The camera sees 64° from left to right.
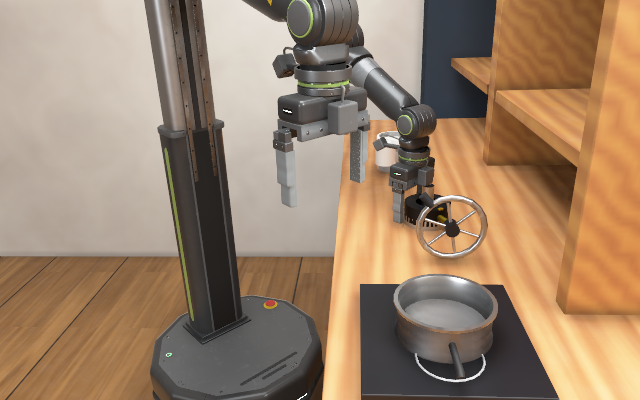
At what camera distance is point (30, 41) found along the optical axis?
7.405ft

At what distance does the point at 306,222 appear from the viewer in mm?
2505

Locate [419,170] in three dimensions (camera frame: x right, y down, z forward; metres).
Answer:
(0.213, -0.063, 1.086)

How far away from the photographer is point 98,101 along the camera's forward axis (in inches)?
92.17

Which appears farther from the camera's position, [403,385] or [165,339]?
[165,339]

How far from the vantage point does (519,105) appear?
1.187 metres

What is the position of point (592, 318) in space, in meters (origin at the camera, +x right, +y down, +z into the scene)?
(0.422, 0.183, 0.786)

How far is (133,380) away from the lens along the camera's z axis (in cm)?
178.9

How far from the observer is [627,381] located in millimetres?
660

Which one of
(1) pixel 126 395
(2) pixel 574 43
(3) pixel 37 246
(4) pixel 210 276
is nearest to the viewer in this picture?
(2) pixel 574 43

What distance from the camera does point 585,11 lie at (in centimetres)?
129.5

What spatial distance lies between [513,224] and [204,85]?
2.741 ft

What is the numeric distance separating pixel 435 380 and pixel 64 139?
90.53 inches

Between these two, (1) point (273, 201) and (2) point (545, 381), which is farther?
(1) point (273, 201)

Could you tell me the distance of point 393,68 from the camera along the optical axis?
7.205ft

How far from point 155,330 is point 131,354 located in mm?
152

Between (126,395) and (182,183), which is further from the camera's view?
(126,395)

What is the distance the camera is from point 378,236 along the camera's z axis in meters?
1.074

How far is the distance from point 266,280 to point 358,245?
141.0 centimetres

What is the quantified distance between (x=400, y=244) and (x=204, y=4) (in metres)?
1.583

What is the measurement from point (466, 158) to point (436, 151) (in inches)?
4.31

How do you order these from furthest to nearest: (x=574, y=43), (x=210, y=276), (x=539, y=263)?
(x=210, y=276), (x=574, y=43), (x=539, y=263)

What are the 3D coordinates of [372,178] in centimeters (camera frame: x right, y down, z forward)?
(14.5, -5.9, 140.4)
